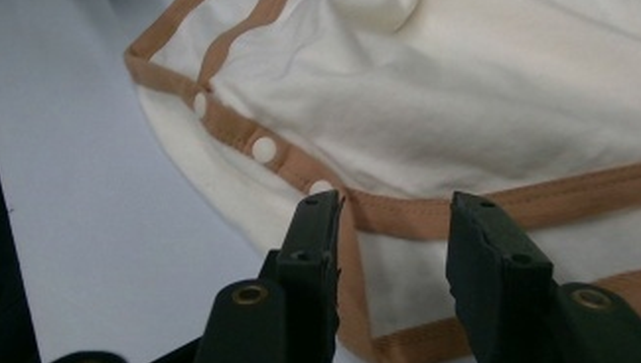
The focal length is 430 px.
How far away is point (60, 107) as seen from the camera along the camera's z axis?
0.674ft

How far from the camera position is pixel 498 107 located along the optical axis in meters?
0.102

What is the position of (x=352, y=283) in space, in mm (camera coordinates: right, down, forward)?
(10, 31, 129)

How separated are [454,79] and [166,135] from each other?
11.8 cm

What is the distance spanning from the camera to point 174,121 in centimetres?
18.1

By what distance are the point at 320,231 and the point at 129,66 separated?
15.8 centimetres

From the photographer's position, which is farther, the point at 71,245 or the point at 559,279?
the point at 71,245

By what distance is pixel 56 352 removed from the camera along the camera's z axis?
5.98 inches

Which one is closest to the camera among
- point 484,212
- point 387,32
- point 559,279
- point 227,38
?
point 484,212

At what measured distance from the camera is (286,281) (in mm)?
72

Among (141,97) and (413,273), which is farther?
(141,97)

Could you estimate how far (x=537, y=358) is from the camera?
0.066m

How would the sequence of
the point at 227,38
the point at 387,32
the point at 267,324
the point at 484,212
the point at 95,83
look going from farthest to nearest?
the point at 95,83 > the point at 227,38 > the point at 387,32 > the point at 484,212 > the point at 267,324

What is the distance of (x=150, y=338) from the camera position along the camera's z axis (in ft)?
0.473

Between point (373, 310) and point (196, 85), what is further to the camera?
point (196, 85)

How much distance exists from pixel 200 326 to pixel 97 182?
0.079 metres

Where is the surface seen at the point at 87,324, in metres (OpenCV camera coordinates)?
(-0.080, 0.050, 0.153)

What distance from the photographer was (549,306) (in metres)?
0.064

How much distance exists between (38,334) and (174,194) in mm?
67

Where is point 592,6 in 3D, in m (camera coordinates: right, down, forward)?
(0.099, -0.064, 0.150)

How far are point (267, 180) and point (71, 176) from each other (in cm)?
9.2

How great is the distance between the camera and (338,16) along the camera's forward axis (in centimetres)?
13.3

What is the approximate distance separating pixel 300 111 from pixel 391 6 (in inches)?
2.47
